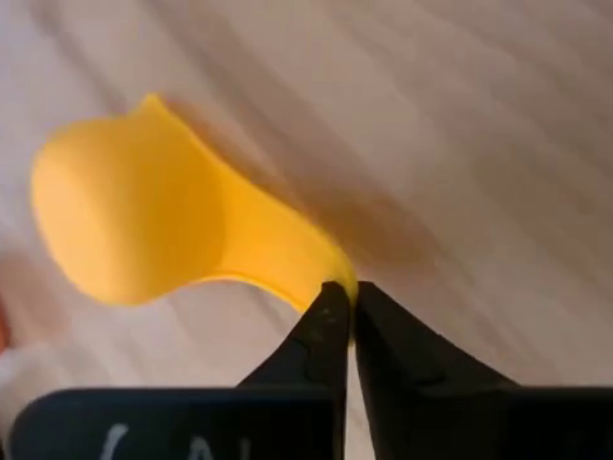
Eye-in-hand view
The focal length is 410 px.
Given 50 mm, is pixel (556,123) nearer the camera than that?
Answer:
no
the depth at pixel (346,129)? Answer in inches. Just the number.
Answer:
5.1
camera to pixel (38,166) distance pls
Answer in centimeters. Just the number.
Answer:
14.0
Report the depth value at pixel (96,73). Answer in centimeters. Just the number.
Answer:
18.4
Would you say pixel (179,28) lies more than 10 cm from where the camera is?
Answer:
yes
